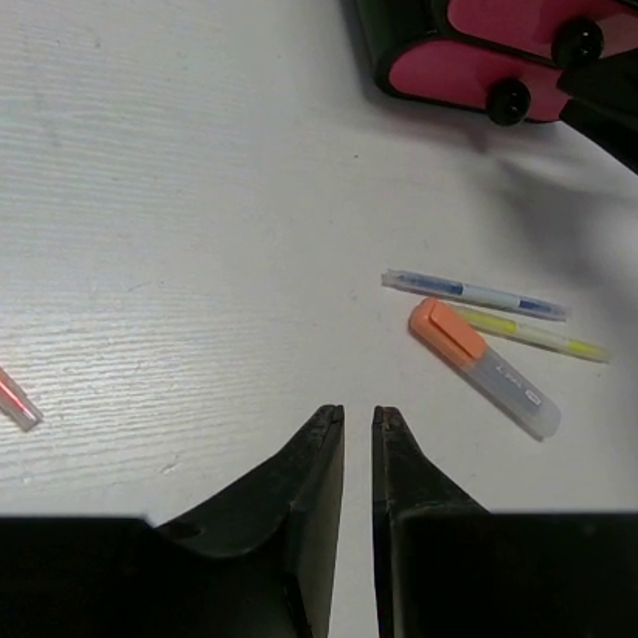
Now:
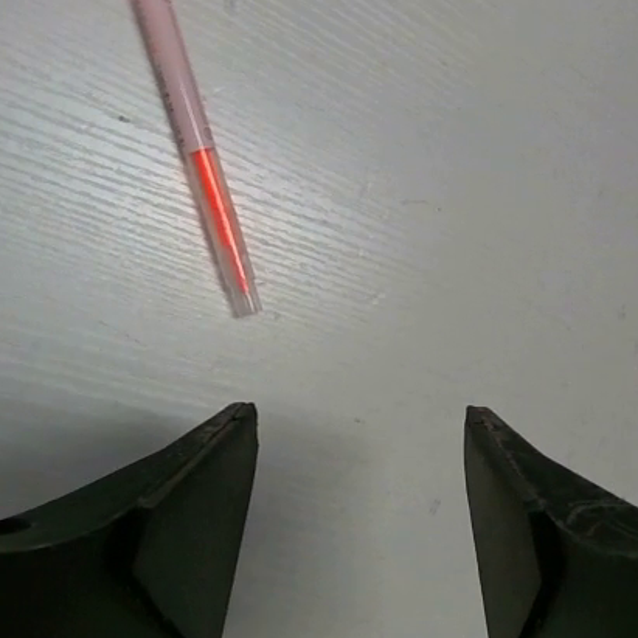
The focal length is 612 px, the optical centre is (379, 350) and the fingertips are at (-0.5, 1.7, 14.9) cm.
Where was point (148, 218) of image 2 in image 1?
out of view
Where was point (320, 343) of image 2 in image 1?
[109, 421]
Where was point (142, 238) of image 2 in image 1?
out of view
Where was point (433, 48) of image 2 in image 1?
[102, 172]
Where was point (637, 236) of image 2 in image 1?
[337, 237]
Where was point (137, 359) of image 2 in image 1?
out of view
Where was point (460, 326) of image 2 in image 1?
[223, 360]
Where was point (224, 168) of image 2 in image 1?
out of view
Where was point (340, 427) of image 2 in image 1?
[159, 477]
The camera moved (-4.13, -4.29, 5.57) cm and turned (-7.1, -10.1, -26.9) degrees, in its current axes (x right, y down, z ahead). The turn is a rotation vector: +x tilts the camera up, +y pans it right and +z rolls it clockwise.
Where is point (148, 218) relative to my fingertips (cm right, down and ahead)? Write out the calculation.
In image 1: out of view, so can't triangulate
Depth by eye ~ 18.6 cm
Right of the camera = (x - centre x) * depth / focal length = (148 - 379) * 18.6 / 612 = -7.0 cm
Down from the camera = (y - centre y) * depth / focal length = (218 - 350) * 18.6 / 612 = -4.0 cm
From the fingertips = (right, down, depth) - fingertips = (-7.0, -4.0, 18.6) - (-0.5, 1.7, 14.9) = (-6.5, -5.7, 3.7) cm
Between the fingers? no
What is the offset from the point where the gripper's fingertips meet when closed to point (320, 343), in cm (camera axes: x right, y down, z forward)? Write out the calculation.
In image 1: (109, 421)
Lens distortion: small
Corrected for the turn = (109, 421) rotated by (7.1, 10.1, 26.9) degrees = (240, 247)
Parallax in y = 247 - 343 = -96 px
Pixels from centre = 247 - 350 = -103 px
Depth = (focal length * move down - pixels from centre * move ahead) / parallax = (612 * (-4.29) - (-103) * 5.57) / (-96) = (-2625.48 - (-573.71)) / (-96) = -2051.77 / (-96) = 21.4 cm
Right of the camera = (x - centre x) * depth / focal length = (320 - 379) * 21.4 / 612 = -2.1 cm
Down from the camera = (y - centre y) * depth / focal length = (343 - 350) * 21.4 / 612 = -0.2 cm
From the fingertips = (right, down, depth) - fingertips = (-2.1, -0.2, 21.4) - (-0.5, 1.7, 14.9) = (-1.6, -1.9, 6.5) cm
Between the fingers? no
